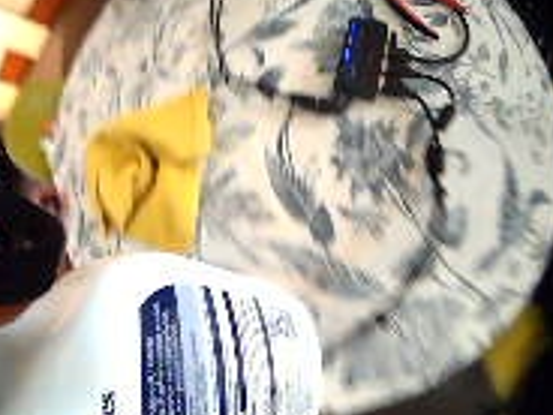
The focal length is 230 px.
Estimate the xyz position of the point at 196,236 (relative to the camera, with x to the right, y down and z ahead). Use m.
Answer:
(-0.087, 0.032, 0.240)

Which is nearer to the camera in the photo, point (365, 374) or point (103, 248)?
point (365, 374)

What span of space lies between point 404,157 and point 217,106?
7.83 inches

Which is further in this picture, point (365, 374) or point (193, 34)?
point (193, 34)

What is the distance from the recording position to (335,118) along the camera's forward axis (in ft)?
0.687

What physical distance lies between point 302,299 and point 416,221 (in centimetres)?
12.5

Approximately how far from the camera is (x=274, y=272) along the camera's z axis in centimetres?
21.7

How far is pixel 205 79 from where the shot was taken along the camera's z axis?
0.253 m

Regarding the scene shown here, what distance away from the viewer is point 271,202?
0.730 feet

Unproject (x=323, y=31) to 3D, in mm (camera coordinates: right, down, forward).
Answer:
(62, -191, 217)

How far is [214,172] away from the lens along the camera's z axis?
0.788 ft

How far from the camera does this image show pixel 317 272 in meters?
0.208

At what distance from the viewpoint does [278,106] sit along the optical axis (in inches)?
8.94

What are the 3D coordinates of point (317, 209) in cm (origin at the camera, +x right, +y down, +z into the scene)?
(3.7, 0.1, 21.2)

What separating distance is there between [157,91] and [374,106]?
0.273 m

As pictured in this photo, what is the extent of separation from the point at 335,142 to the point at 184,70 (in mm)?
219

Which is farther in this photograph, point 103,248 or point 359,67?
point 103,248

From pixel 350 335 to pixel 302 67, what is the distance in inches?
10.49

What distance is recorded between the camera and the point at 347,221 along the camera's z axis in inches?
8.06

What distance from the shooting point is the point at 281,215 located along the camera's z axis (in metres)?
0.220

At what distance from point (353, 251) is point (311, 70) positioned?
0.180 metres
